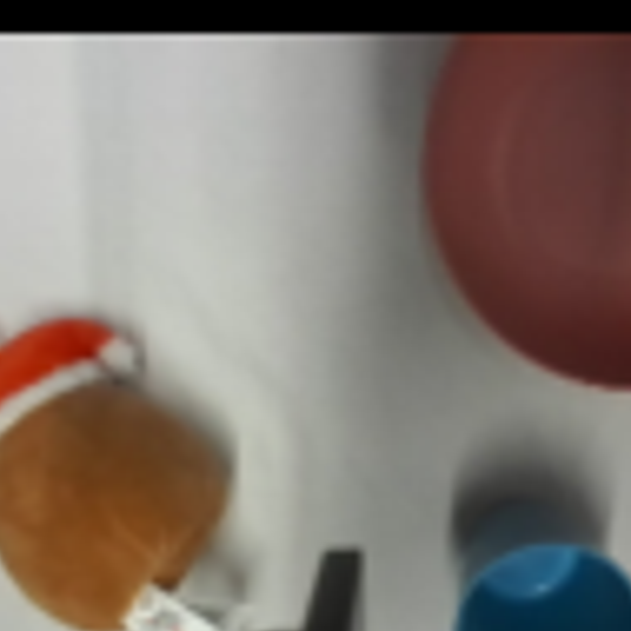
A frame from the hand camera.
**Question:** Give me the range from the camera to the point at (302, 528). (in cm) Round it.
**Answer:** Approx. 40 centimetres

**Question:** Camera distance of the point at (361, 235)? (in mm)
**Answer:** Approx. 378 millimetres

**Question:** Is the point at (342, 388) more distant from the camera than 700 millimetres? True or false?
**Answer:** False

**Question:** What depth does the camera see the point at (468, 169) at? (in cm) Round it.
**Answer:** Approx. 35 centimetres

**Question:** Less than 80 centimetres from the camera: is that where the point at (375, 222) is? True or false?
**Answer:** True

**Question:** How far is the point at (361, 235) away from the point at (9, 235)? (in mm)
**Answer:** Approx. 158 millimetres

